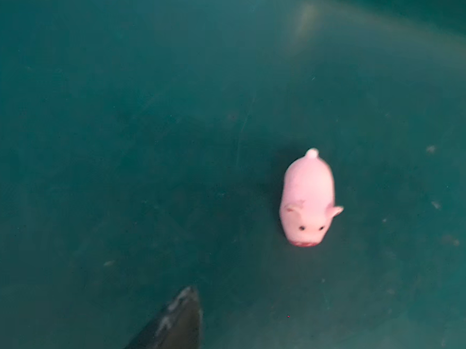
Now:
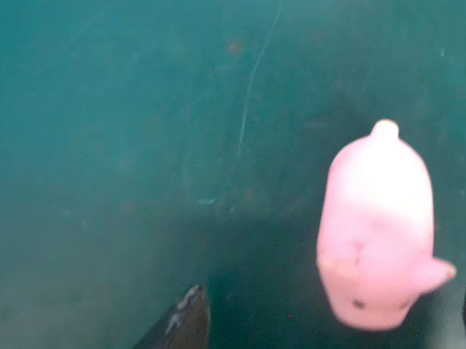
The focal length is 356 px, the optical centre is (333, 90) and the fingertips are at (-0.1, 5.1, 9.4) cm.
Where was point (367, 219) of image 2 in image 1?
[305, 190]
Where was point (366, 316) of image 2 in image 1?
[305, 234]
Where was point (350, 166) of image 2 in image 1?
[296, 168]
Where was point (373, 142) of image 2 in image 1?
[306, 158]
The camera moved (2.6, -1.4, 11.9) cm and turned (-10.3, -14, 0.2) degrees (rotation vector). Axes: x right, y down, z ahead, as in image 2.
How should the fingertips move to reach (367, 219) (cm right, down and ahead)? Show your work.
Match in image 1: (305, 190)
Lens distortion: small, but non-square pixels can throw off triangulation
Estimated depth ≈ 8.8 cm
Right of the camera ≈ 0.8 cm
Down from the camera ≈ 3.0 cm
From the fingertips = (right, down, depth) - fingertips = (0.8, 3.0, 8.8) - (-0.1, 5.1, 9.4) = (0.9, -2.1, -0.6) cm
Would closing now pinch that exact spot? no
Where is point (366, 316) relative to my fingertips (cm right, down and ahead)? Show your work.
Match in image 1: (305, 234)
Lens distortion: small
With the camera's turn undone = (305, 234) rotated by (10.3, 14, -0.2) degrees = (392, 165)
Disparity in y = 165 - 316 = -151 px
Pixels from centre = 165 - 90 = 75 px
Depth = (focal length × move down - pixels from centre × move ahead) / disparity = (356 × (-1.4) - 75 × 11.9) / (-151) = (-498.4 - 892.5) / (-151) = -1390.9 / (-151) = 9.2 cm
Right of the camera ≈ 0.9 cm
Down from the camera ≈ 5.4 cm
From the fingertips = (right, down, depth) - fingertips = (0.9, 5.4, 9.2) - (-0.1, 5.1, 9.4) = (1.0, 0.3, -0.2) cm
Would closing now pinch that exact spot? yes
